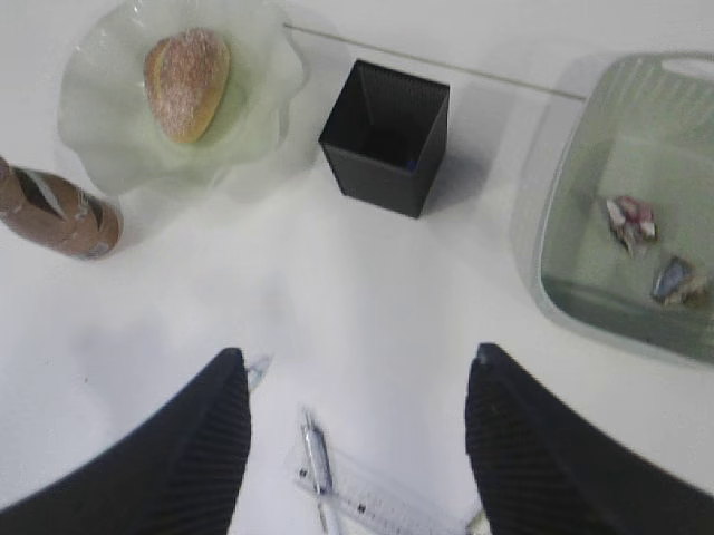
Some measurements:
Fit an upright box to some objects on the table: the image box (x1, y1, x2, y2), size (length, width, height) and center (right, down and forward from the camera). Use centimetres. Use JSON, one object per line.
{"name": "black square container", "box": [319, 60, 450, 217], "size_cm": [7.8, 7.6, 10.5], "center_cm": [2.7, -9.2, 42.7]}

